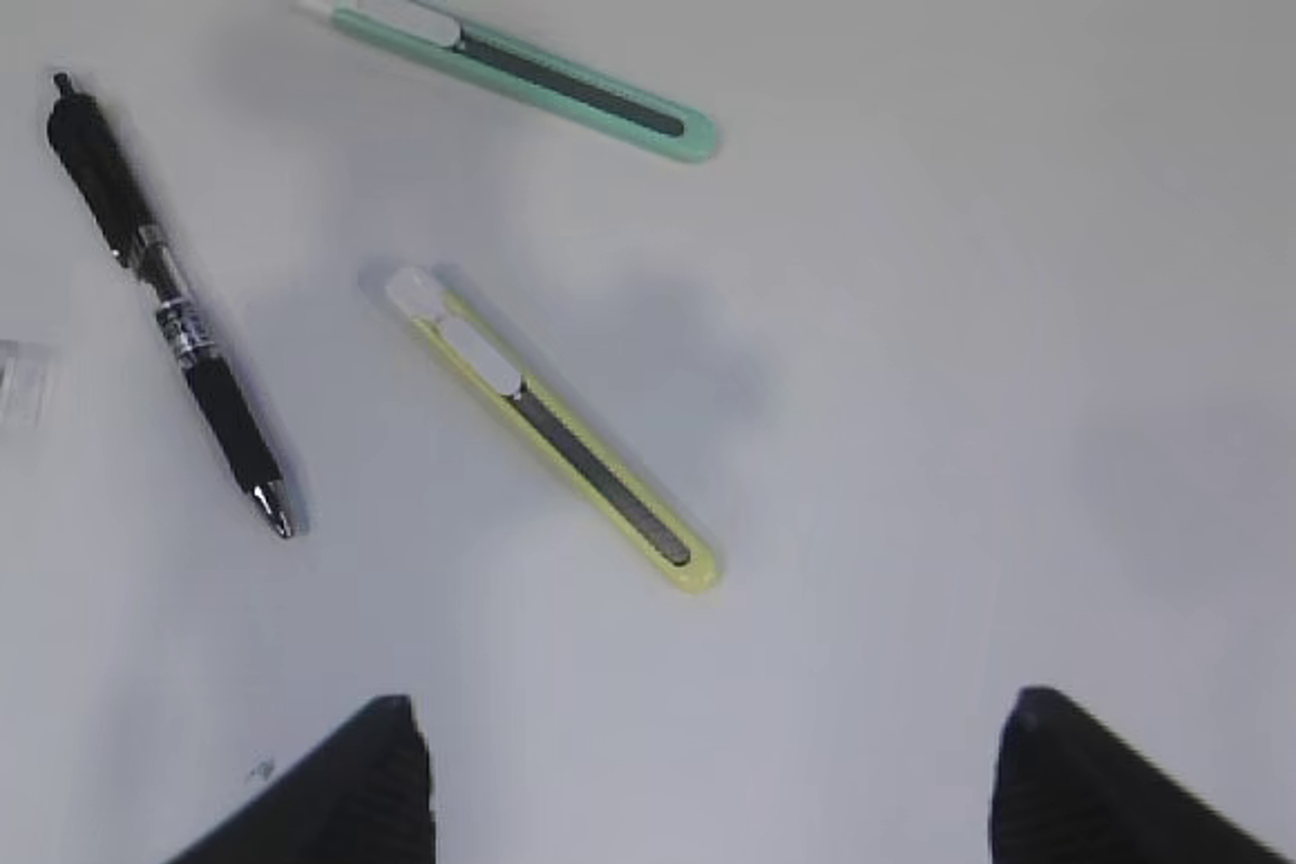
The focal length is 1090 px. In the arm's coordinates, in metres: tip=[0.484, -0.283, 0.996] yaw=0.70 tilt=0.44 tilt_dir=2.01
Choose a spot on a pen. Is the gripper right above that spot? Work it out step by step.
Pen: at (81, 139)
Going straight down, the gripper lands at: (612, 574)
Offset right in the image ≈ -0.146 m
Offset up in the image ≈ 0.124 m
Image right, in the arm's axes = (cos(yaw), sin(yaw)) = (cos(0.70), sin(0.70)) = (0.765, 0.644)
Image up, in the arm's axes = (-sin(yaw), cos(yaw)) = (-0.644, 0.765)
Move = offset right × image right + offset up × image up = -0.146 × (0.765, 0.644) + 0.124 × (-0.644, 0.765) = (-0.192, 0.001) m
Target = tip + move = (0.484, -0.283) + (-0.192, 0.001) = (0.292, -0.282) m
Length of the move = √((-0.192)² + 0.001²) = 0.192 m
Lined up (within 0.02 m)? 0.192 ≥ 0.02, so no
